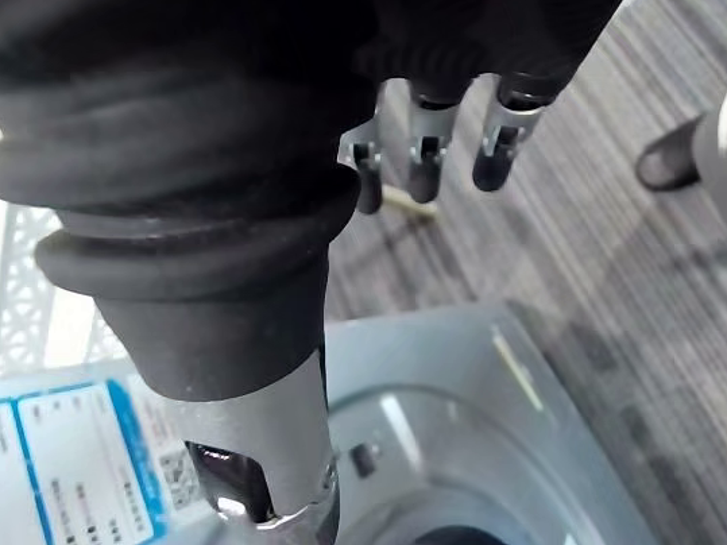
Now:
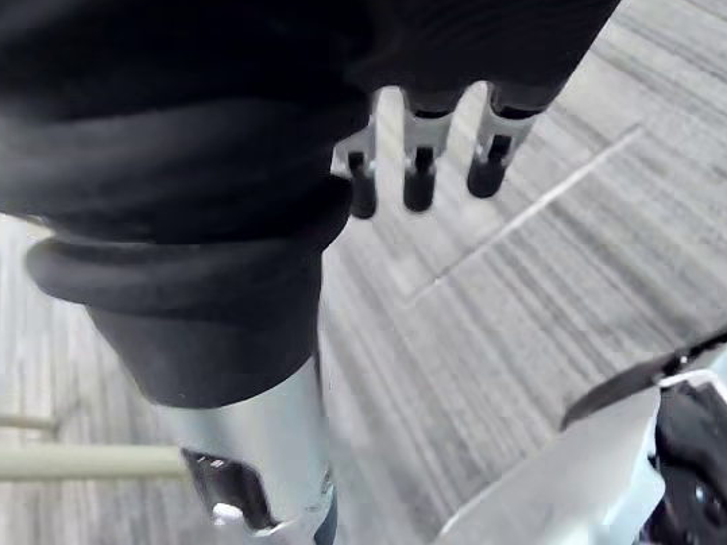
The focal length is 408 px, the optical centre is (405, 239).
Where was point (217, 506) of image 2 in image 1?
on the gripper
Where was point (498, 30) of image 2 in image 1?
on the gripper
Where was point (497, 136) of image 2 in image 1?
on the gripper
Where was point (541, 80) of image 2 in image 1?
on the gripper
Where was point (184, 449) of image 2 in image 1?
on the gripper
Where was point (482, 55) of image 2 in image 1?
on the gripper
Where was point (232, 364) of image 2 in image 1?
on the gripper
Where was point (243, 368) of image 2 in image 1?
on the gripper
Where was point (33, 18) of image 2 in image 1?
on the gripper
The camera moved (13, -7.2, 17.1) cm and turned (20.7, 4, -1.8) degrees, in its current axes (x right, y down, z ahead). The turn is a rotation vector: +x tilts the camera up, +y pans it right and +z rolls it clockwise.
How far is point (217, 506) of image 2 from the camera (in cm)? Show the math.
Same point in image 1: it moves with the camera, so can't triangulate
Estimated depth: about 9.6 cm
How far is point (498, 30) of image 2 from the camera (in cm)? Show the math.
Same point in image 1: it moves with the camera, so can't triangulate
Estimated depth: about 7.3 cm
